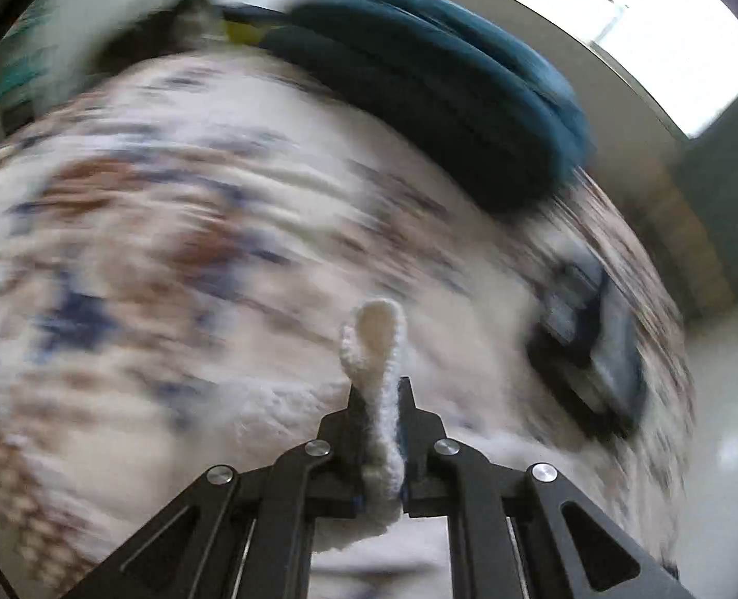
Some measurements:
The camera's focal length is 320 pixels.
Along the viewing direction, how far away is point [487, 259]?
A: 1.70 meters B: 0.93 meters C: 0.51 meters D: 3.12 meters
C
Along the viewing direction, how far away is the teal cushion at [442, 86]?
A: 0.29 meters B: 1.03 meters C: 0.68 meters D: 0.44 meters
D
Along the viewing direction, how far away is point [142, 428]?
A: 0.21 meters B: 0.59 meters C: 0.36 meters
A
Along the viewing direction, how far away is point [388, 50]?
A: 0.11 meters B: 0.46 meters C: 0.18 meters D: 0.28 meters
B
